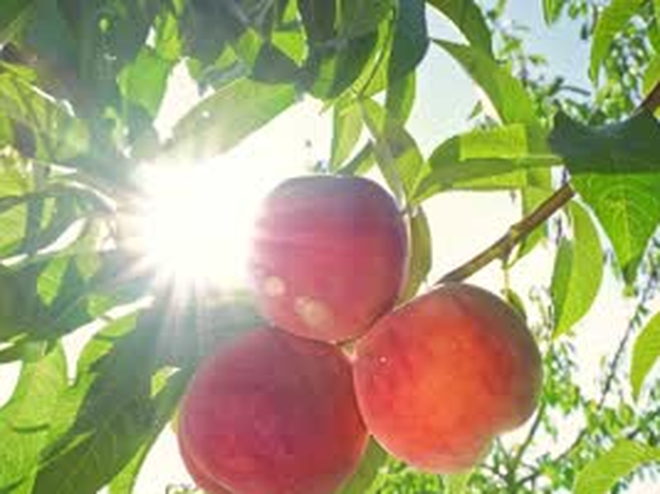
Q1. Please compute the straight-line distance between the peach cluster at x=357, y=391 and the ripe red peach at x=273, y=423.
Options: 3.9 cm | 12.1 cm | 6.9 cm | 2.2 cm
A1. 3.9 cm

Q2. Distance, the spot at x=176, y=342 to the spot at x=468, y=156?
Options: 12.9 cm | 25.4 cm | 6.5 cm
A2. 12.9 cm

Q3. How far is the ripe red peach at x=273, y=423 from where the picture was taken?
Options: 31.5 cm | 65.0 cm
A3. 65.0 cm

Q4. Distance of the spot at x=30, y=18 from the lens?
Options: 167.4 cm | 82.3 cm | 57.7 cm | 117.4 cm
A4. 57.7 cm

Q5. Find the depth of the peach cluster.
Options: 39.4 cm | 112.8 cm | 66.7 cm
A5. 66.7 cm

